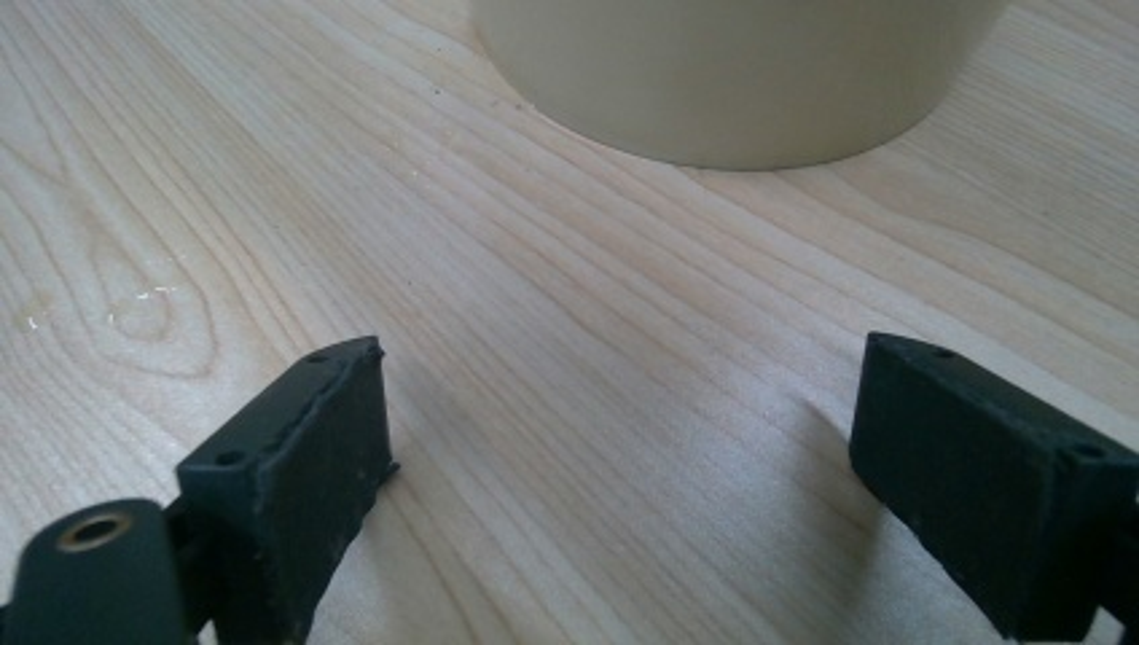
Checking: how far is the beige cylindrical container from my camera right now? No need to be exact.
approx. 12 cm

